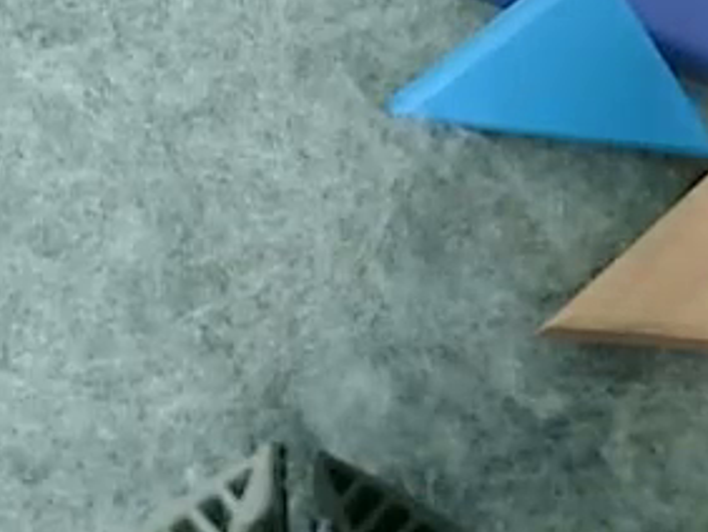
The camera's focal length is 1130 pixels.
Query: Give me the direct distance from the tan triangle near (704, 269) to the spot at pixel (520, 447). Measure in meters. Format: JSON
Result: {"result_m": 0.035}
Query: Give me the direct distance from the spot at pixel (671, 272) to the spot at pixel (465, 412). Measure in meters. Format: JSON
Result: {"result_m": 0.034}
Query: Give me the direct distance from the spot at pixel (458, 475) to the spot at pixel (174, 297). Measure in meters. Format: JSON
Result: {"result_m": 0.044}
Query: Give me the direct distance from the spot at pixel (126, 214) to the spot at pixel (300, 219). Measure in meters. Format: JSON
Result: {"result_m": 0.023}
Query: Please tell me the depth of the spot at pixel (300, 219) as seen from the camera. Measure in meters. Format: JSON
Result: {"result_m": 0.153}
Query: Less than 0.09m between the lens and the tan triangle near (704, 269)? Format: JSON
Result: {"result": false}
